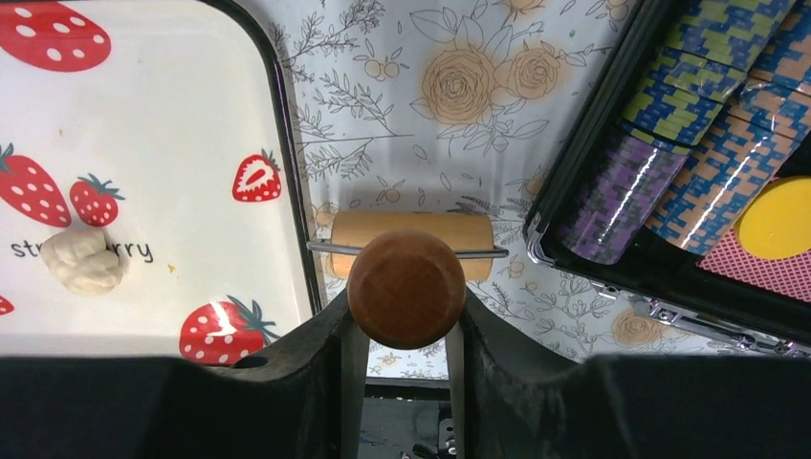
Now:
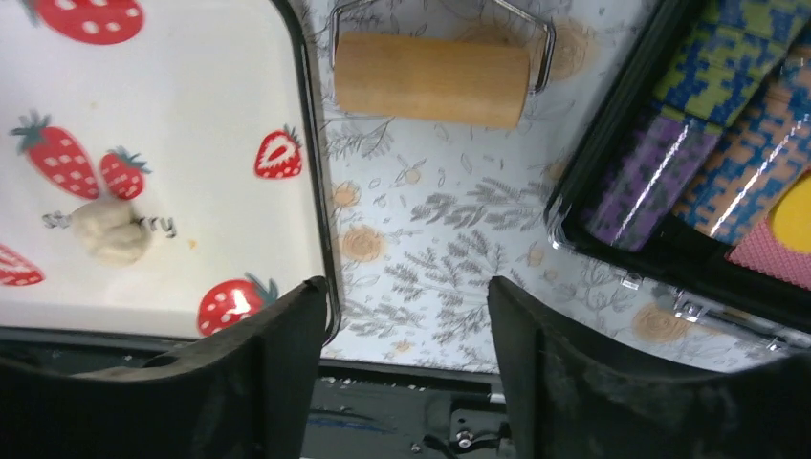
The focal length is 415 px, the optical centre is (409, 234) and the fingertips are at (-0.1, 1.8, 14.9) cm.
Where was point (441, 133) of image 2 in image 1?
[420, 153]
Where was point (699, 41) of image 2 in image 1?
[665, 66]
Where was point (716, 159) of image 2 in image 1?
[685, 175]
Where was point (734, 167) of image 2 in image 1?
[701, 183]
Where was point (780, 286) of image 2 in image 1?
[749, 290]
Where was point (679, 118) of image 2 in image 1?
[649, 139]
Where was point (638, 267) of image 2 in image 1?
[614, 280]
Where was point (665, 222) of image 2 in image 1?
[638, 235]
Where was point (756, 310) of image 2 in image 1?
[726, 314]
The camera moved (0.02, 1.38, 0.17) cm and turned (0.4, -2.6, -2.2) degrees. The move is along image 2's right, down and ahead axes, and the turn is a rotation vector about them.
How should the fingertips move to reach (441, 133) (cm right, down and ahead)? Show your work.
In image 1: (420, 153)
Lens distortion: small
Without the rotation = (420, 153) rotated by (-0.4, 2.6, 2.2) degrees = (442, 157)
Parallax in y = 157 - 133 = 24 px
Pixels from centre = 157 - 234 = -77 px
Depth = (focal length × move down - pixels from centre × move ahead) / parallax = (415 × 1.38 - (-77) × 0.17) / 24 = (572.7 - (-13.09)) / 24 = 585.79 / 24 = 24.4 cm
Right of the camera = (x - centre x) × depth / focal length = (441 - 409) × 24.4 / 415 = 1.9 cm
Down from the camera = (y - centre y) × depth / focal length = (133 - 234) × 24.4 / 415 = -5.9 cm
From the fingertips = (right, down, depth) - fingertips = (1.9, -5.9, 24.4) - (-0.1, 1.8, 14.9) = (2.0, -7.7, 9.5) cm
Between the fingers? no
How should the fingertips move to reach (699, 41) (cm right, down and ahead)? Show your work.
In image 1: (665, 66)
Lens distortion: small
Without the rotation = (665, 66) rotated by (-0.4, 2.6, 2.2) degrees = (697, 75)
Parallax in y = 75 - 41 = 34 px
Pixels from centre = 75 - 234 = -159 px
Depth = (focal length × move down - pixels from centre × move ahead) / parallax = (415 × 1.38 - (-159) × 0.17) / 34 = (572.7 - (-27.03)) / 34 = 599.73 / 34 = 17.6 cm
Right of the camera ≈ 12.5 cm
Down from the camera ≈ -8.3 cm
From the fingertips = (right, down, depth) - fingertips = (12.5, -8.3, 17.6) - (-0.1, 1.8, 14.9) = (12.6, -10.1, 2.7) cm
Between the fingers? no
